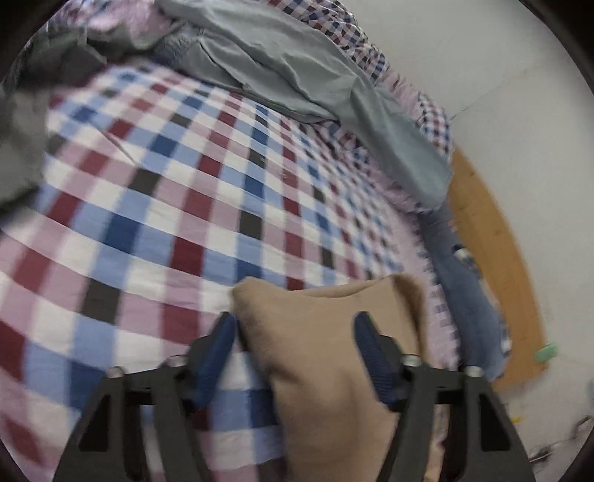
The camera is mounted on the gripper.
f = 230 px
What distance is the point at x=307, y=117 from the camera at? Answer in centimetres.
40.6 cm

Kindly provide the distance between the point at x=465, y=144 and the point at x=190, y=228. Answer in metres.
1.504 m

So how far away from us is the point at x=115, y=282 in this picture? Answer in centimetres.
10.1 cm

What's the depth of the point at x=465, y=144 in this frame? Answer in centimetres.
94.0 cm

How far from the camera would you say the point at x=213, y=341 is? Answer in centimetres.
8.8 cm

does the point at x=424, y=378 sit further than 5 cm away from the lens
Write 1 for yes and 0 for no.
1

